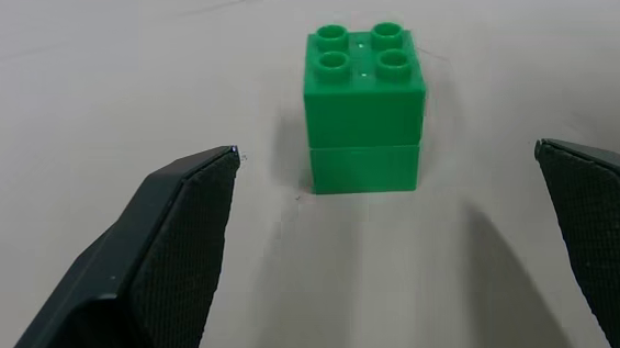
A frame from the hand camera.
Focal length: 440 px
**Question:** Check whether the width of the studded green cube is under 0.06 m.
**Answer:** yes

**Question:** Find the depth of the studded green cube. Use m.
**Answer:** roughly 0.110 m

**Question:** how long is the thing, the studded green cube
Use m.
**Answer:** roughly 0.047 m

